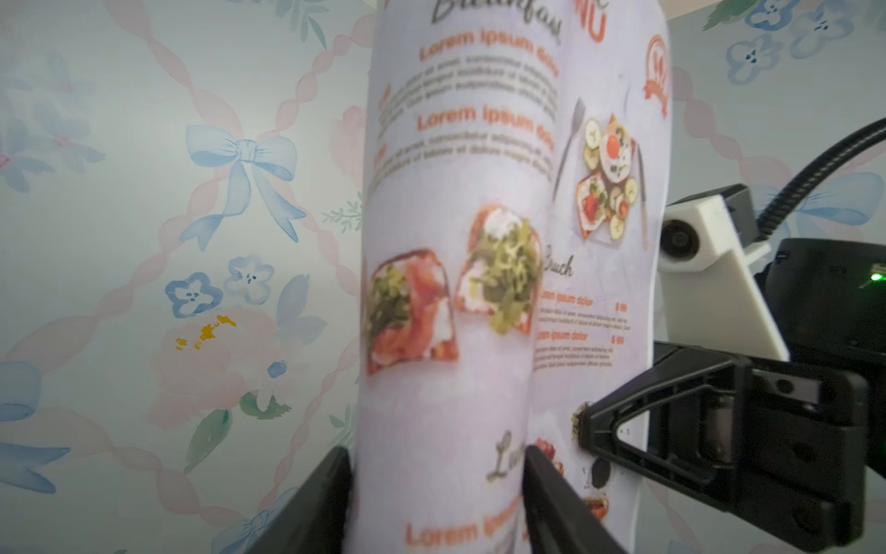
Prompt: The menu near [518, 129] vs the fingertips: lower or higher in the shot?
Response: higher

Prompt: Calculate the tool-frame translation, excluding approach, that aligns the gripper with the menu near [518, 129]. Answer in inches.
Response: 0.7 to the right, 3.4 up

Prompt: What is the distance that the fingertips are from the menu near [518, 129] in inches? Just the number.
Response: 3.5

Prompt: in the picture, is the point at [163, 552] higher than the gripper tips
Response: no

